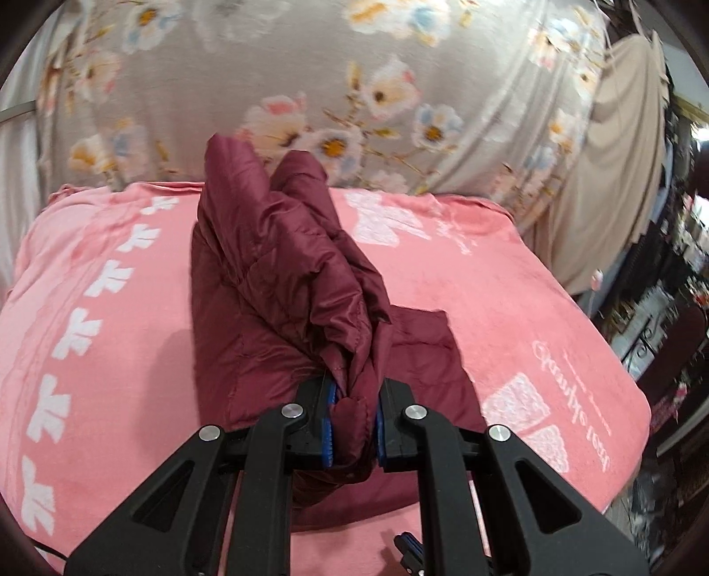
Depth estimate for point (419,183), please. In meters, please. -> Its depth is about 0.806 m.
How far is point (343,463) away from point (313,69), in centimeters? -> I get 68.8 cm.
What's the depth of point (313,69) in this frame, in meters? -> About 0.471 m.
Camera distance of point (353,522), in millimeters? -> I'd estimate 191 mm.
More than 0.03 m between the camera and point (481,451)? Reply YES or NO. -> YES
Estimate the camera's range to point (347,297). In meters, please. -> Close to 0.111 m.
